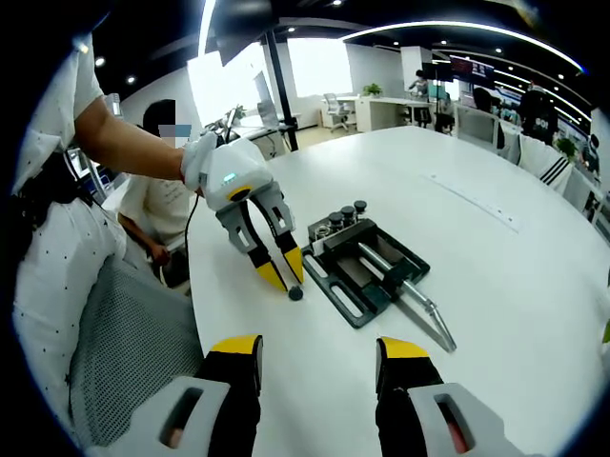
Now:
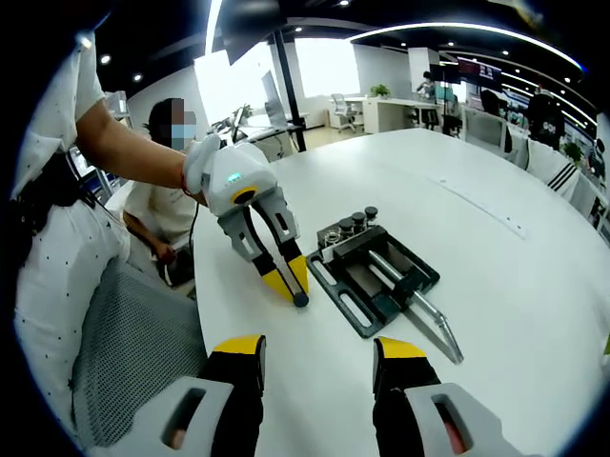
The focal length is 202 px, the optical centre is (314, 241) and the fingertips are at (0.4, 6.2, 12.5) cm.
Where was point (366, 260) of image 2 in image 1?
[356, 252]
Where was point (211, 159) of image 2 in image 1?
[208, 157]
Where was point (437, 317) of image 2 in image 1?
[428, 305]
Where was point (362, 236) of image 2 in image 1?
[352, 229]
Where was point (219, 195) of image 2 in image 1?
[215, 194]
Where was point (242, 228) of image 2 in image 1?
[239, 222]
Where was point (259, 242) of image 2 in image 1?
[255, 235]
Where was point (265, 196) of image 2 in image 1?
[261, 191]
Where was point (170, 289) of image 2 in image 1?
[165, 288]
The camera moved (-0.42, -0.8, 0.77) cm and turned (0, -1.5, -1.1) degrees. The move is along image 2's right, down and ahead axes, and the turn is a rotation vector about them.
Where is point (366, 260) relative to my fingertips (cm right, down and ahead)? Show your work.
Match in image 1: (356, 252)
Lens distortion: small
With the camera's turn undone = (356, 252) rotated by (0, 1.5, 1.1) degrees = (361, 253)
Shift in y = 253 - 260 = -7 px, too small to triangulate
Depth ≈ 25.8 cm
Right of the camera ≈ 6.8 cm
Down from the camera ≈ 2.5 cm
From the fingertips = (right, down, depth) - fingertips = (6.8, 2.5, 25.8) - (0.4, 6.2, 12.5) = (6.4, -3.7, 13.3) cm
Would closing now pinch that exact spot? no
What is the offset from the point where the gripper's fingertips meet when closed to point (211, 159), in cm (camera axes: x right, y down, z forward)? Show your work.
Match in image 1: (208, 157)
Lens distortion: too large to triangulate
Depth ≈ 16.2 cm
Right of the camera ≈ -9.7 cm
Down from the camera ≈ -7.8 cm
From the fingertips = (right, down, depth) - fingertips = (-9.7, -7.8, 16.2) - (0.4, 6.2, 12.5) = (-10.1, -14.0, 3.7) cm
Would closing now pinch that exact spot? no
